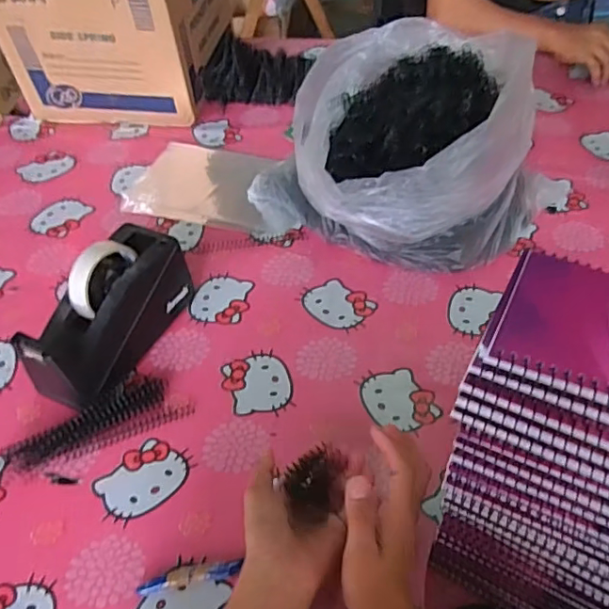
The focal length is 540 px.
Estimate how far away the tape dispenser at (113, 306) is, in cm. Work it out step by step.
Edges: (169, 235), (40, 395)
Real span ≈ 22.1 cm
Span in pixels = √((169 − 40)² + (395 − 235)²) = 206 px
Distance from the camera = focal length × real span / span in pixels = 540 × 22.1 / 206 = 57.9 cm
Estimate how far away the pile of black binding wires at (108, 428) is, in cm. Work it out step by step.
Edges: (1, 453), (167, 393)
Real span ≈ 18.2 cm
Span in pixels = √((167 − 1)² + (453 − 393)²) = 177 px
Distance from the camera = focal length × real span / span in pixels = 540 × 18.2 / 177 = 55.5 cm
